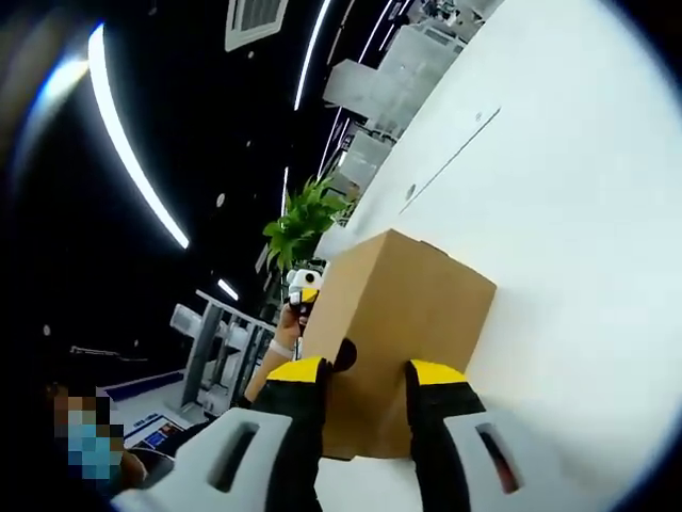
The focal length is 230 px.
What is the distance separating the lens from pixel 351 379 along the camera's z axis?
0.316 feet

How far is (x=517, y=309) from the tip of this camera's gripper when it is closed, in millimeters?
110

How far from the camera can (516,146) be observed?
0.187m

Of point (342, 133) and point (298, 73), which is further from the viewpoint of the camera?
point (342, 133)

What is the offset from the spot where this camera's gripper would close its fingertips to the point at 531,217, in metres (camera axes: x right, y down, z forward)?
(0.140, -0.091, 0.021)

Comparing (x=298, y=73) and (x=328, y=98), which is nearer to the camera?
(x=298, y=73)

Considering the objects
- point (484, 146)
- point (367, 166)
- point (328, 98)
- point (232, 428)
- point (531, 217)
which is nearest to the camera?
point (232, 428)

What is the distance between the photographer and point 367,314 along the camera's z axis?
102 millimetres

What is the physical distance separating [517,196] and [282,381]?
0.777 feet

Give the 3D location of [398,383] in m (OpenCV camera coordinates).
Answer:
(0.022, 0.066, 0.103)

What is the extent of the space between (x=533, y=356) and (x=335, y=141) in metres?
5.894

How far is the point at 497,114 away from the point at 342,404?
39.4 cm

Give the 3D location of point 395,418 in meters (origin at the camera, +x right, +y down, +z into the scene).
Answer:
(0.022, 0.089, 0.100)

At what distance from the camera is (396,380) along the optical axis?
10.3 cm

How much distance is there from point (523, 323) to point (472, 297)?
51mm

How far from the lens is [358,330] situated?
10.0cm

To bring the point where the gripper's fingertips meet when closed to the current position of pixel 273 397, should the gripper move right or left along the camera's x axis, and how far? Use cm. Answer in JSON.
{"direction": "left", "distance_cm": 4.3}

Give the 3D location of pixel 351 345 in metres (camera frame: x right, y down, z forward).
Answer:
(-0.002, 0.040, 0.098)

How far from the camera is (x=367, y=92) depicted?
4.114 metres

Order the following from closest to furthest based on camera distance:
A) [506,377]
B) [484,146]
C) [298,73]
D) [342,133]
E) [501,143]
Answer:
[506,377]
[501,143]
[484,146]
[298,73]
[342,133]

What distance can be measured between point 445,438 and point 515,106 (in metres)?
0.362

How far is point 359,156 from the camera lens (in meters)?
1.743

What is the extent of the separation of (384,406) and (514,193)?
0.218m

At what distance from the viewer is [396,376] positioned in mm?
104

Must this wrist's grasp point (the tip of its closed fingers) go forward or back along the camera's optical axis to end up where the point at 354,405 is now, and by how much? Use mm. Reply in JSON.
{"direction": "back", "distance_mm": 33}

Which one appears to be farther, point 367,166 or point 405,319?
point 367,166

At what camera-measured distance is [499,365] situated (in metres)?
0.124
